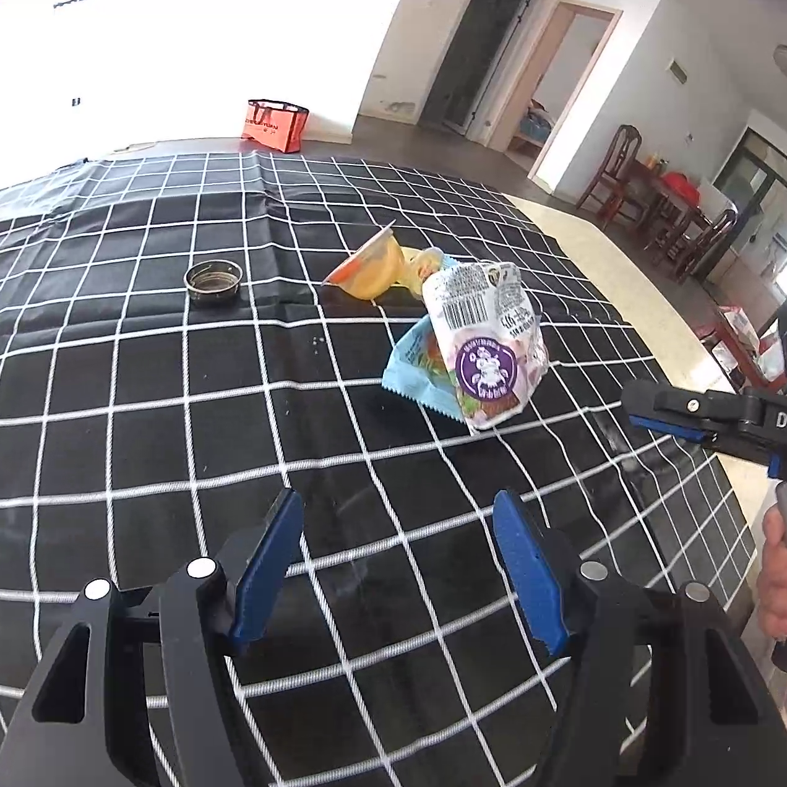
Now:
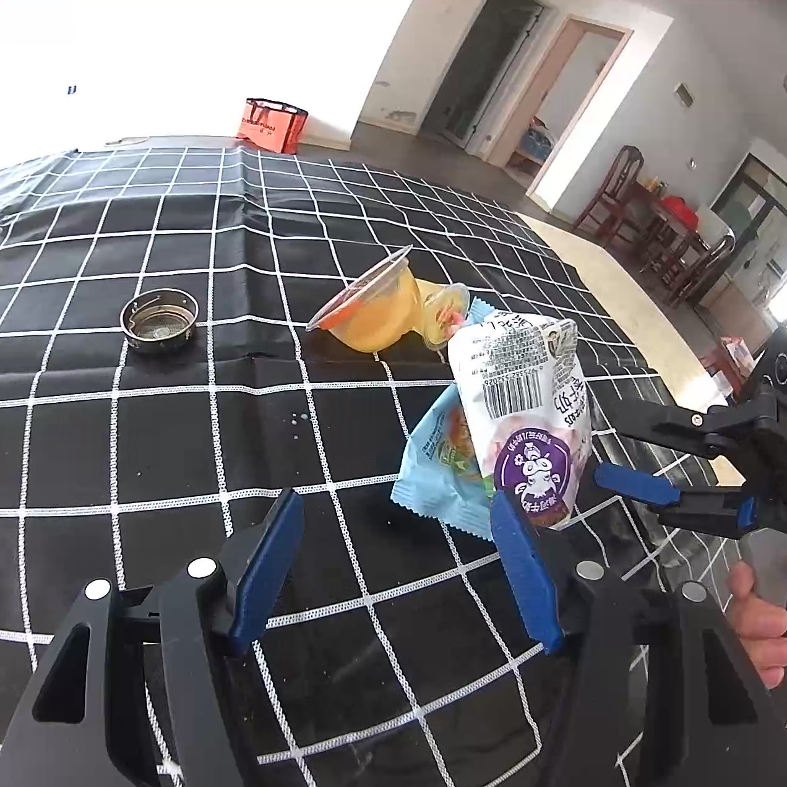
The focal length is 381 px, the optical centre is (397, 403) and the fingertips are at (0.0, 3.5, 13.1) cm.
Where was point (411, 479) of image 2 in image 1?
[395, 369]
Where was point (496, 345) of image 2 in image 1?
[449, 278]
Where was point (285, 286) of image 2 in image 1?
[304, 258]
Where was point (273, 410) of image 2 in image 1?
[300, 336]
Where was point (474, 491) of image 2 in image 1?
[443, 383]
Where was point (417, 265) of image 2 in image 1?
[405, 237]
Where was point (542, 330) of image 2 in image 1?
[483, 266]
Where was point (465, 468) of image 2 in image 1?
[439, 373]
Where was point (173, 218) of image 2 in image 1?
[209, 211]
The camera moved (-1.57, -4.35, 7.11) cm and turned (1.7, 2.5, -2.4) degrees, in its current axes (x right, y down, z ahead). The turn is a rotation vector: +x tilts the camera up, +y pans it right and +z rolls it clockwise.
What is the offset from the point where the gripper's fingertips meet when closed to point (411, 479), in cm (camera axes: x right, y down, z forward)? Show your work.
In image 1: (395, 369)
Lens distortion: small
Corrected for the turn = (395, 369) rotated by (-1.7, -2.5, 2.4) degrees = (380, 380)
Disparity in y = 380 - 479 = -99 px
Pixels from centre = 380 - 403 = -23 px
Depth = (focal length * move down - pixels from centre * move ahead) / disparity = (381 * (-4.35) - (-23) * 7.11) / (-99) = (-1657.35 - (-163.53)) / (-99) = -1493.82 / (-99) = 15.1 cm
Right of the camera = (x - centre x) * depth / focal length = (411 - 397) * 15.1 / 381 = 0.6 cm
Down from the camera = (y - centre y) * depth / focal length = (479 - 403) * 15.1 / 381 = 3.0 cm
Offset = (right, down, depth) - fingertips = (0.6, 3.0, 15.1) - (0.0, 3.5, 13.1) = (0.6, -0.5, 2.0) cm
Would closing now pinch that exact spot? no
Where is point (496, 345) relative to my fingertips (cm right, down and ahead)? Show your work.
In image 1: (449, 278)
Lens distortion: small
Corrected for the turn = (449, 278) rotated by (-1.7, -2.5, 2.4) degrees = (437, 293)
Disparity in x = 437 - 496 = -59 px
Pixels from centre = 437 - 397 = 40 px
Depth = (focal length * move right - pixels from centre * move ahead) / disparity = (381 * (-1.57) - 40 * 7.11) / (-59) = (-598.17 - 284.4) / (-59) = -882.57 / (-59) = 15.0 cm
Right of the camera = (x - centre x) * depth / focal length = (496 - 397) * 15.0 / 381 = 3.9 cm
Down from the camera = (y - centre y) * depth / focal length = (345 - 403) * 15.0 / 381 = -2.3 cm
Offset = (right, down, depth) - fingertips = (3.9, -2.3, 15.0) - (0.0, 3.5, 13.1) = (3.9, -5.8, 1.9) cm
Would closing now pinch that exact spot? no
